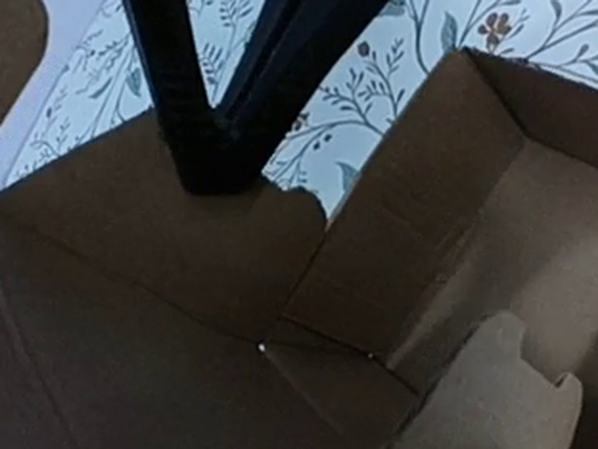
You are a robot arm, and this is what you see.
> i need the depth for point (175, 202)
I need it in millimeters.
Looks like 150 mm.
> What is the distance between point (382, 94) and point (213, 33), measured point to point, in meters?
approx 0.151 m
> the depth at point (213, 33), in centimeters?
Approximately 39.1 cm.
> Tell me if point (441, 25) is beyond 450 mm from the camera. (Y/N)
N
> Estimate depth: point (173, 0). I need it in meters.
I'd say 0.105 m.
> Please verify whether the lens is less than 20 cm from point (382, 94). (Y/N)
N
